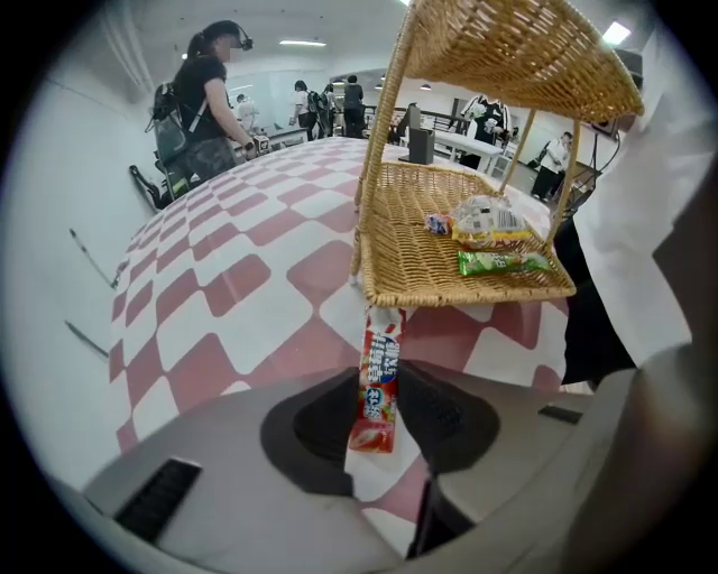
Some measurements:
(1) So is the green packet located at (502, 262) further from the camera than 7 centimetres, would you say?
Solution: Yes
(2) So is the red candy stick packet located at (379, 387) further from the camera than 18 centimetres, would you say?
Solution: No
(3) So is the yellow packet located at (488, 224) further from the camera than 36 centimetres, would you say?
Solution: No
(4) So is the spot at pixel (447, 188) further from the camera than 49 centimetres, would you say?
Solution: No
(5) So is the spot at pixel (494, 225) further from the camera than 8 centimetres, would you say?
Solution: Yes
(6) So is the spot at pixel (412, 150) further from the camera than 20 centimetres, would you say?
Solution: Yes
